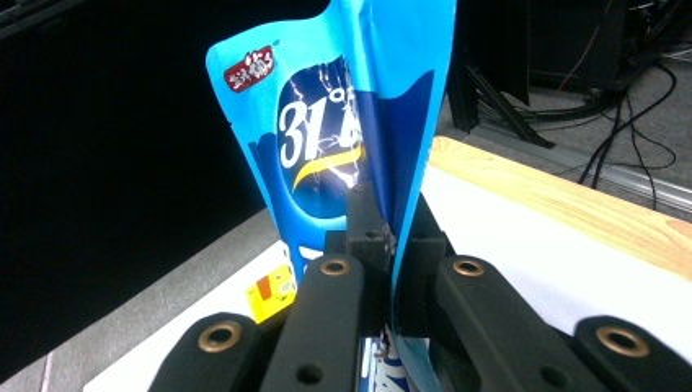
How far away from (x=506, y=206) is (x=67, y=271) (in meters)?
1.264

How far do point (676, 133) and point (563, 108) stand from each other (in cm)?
36.2

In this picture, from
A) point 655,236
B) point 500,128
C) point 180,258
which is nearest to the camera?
point 655,236

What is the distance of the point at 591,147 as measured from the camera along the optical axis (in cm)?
124.4

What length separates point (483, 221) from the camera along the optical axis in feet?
1.296

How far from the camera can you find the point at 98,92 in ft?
2.885

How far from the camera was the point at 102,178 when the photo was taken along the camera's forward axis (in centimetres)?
99.7

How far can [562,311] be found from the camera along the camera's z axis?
299 mm

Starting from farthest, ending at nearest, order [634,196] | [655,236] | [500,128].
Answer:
[500,128]
[634,196]
[655,236]

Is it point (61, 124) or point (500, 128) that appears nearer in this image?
point (61, 124)

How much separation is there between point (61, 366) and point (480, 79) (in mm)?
1855

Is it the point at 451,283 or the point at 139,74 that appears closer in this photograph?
the point at 451,283

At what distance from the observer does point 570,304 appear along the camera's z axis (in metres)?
0.300

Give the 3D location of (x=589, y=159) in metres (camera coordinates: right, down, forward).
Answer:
(0.837, -0.124, 1.207)

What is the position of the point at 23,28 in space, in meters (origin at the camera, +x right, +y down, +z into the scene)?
(-0.681, -0.354, 0.750)

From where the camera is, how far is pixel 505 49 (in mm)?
1266

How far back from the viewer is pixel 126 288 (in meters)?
1.226

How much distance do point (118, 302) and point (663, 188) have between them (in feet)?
5.892

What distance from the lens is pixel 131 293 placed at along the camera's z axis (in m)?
1.248

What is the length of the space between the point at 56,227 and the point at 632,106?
1.974 metres

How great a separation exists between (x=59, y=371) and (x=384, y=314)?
164.5 cm

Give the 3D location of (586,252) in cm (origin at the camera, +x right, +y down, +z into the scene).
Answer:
(22.4, 5.3, 32.8)

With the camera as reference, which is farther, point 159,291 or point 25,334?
point 159,291
